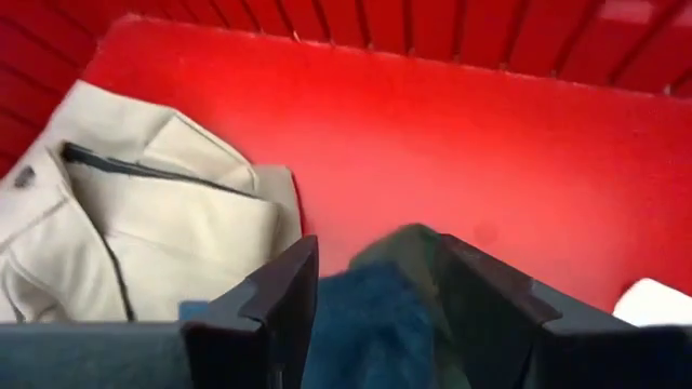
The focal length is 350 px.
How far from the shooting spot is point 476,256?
0.283 feet

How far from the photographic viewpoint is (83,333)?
0.115 feet

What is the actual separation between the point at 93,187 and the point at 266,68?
156 millimetres

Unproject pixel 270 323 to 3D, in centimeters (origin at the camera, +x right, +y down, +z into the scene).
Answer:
(-1.3, 2.2, 5.9)

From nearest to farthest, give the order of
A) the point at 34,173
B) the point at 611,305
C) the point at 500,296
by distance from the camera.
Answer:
the point at 500,296 → the point at 611,305 → the point at 34,173

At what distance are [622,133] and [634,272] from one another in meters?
0.084

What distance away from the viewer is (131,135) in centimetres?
27.0

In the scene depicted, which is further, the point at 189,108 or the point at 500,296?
the point at 189,108

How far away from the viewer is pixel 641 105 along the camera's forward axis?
215 mm

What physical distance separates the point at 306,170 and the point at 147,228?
11.0 centimetres

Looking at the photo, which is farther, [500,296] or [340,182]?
[340,182]

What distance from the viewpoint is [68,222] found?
8.69 inches

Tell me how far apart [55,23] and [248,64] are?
0.167 metres

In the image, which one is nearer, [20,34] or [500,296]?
[500,296]

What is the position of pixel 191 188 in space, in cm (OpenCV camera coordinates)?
(-10.2, -0.5, 23.2)

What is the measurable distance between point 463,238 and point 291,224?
0.354ft

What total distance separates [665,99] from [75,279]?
377mm

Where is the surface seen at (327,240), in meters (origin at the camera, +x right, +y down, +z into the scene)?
(-0.014, 0.029, 0.234)

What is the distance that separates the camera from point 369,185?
239mm

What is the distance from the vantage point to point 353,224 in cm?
23.3

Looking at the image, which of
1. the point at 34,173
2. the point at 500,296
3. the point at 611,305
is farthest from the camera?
the point at 34,173

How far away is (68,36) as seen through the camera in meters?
0.306

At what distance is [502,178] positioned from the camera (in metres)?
0.221
